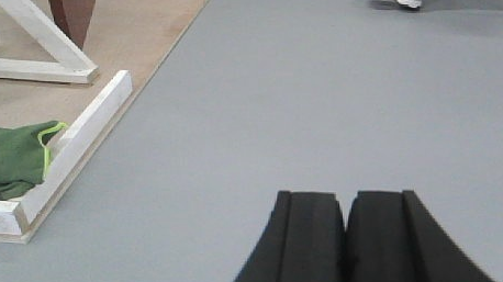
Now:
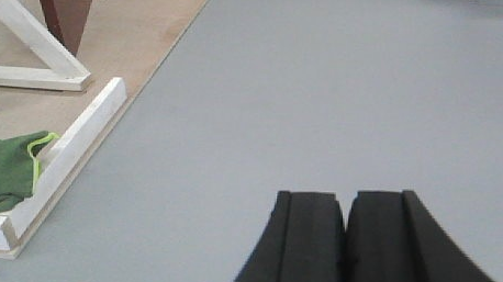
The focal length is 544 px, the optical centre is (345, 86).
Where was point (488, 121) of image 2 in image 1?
[487, 113]
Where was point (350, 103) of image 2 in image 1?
[352, 96]
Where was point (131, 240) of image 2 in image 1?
[139, 226]
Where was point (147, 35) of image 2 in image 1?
[152, 30]
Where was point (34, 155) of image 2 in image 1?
[44, 143]
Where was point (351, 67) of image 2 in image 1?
[353, 61]
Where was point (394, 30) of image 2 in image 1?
[395, 25]
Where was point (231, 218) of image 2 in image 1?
[236, 206]
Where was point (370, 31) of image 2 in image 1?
[371, 26]
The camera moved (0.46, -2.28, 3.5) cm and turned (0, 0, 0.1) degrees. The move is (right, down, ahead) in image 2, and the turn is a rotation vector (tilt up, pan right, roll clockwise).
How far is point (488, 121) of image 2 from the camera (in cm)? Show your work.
Match in image 1: (487, 113)
Lens distortion: small
With the camera's turn undone = (487, 113) rotated by (0, 0, -0.1) degrees = (487, 113)
Shift in y = 113 - 121 = -8 px, too small to triangulate
Depth ~ 177.1 cm
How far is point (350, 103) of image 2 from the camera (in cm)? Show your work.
Match in image 1: (352, 96)
Lens distortion: small
With the camera's turn undone = (352, 96) rotated by (0, 0, -0.1) degrees = (352, 96)
Shift in y = 96 - 103 = -7 px, too small to triangulate
Depth ~ 183.8 cm
